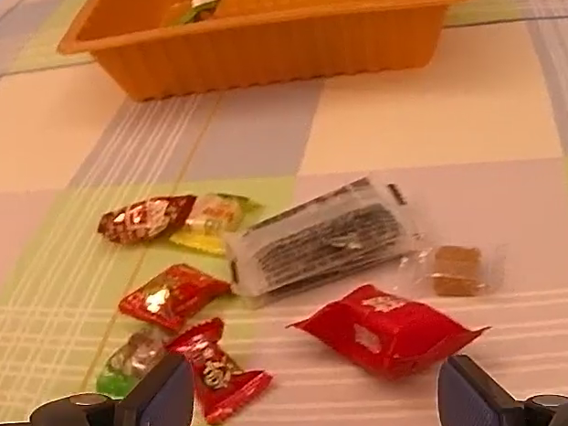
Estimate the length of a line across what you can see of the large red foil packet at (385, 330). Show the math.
Real size ≈ 3.1 cm
Edges: (367, 371), (401, 297)
Size in pixels = √((401 − 367)² + (371 − 297)²) = 81 px
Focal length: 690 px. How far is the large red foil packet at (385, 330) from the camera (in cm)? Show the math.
Distance from the camera = focal length × real size ÷ size in pixels = 690 × 3.1 ÷ 81 = 26.4 cm
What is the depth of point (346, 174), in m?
0.372
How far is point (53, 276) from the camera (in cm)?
34.3
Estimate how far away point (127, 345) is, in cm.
27.8
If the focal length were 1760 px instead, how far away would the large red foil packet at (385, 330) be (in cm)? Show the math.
Distance from the camera = focal length × real size ÷ size in pixels = 1760 × 3.1 ÷ 81 = 67.4 cm
